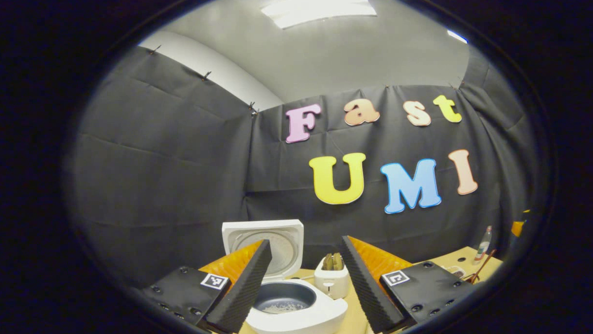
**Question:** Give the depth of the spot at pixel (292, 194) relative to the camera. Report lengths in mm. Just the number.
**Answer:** 997

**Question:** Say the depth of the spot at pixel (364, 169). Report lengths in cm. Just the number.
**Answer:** 85.0

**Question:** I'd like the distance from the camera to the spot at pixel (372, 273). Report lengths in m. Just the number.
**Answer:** 0.069

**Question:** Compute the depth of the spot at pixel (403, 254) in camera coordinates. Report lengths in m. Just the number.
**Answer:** 0.560

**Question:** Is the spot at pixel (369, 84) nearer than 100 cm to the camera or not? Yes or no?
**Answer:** No

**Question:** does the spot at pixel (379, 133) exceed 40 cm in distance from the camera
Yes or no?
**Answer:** Yes

